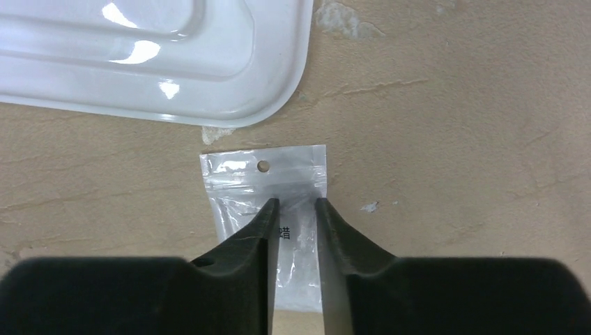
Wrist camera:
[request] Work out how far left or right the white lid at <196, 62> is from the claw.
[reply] left 0.039 metres
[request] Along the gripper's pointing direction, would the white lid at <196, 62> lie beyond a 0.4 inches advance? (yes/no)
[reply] yes
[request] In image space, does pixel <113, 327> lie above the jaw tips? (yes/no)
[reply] no
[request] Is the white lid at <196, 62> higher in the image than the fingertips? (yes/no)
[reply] yes
